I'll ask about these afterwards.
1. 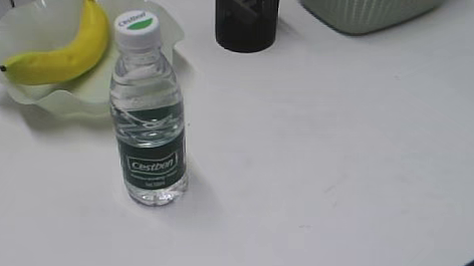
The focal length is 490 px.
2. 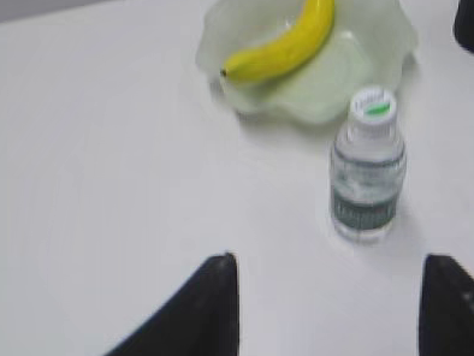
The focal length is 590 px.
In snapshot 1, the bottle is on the left.
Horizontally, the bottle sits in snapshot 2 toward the right.
